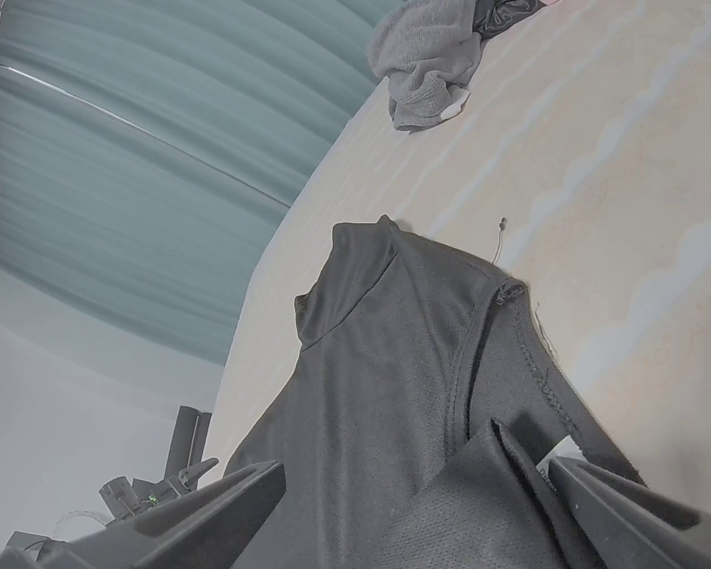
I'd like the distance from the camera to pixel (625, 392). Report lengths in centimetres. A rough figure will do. Looks like 7 centimetres.
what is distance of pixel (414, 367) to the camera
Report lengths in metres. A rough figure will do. Its depth is about 0.17 metres.
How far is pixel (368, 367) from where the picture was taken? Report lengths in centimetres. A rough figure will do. 21 centimetres, roughly.
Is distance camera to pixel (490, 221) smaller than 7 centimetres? no
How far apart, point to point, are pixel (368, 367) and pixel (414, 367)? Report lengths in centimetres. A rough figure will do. 5 centimetres or so.
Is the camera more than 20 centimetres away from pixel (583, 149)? no
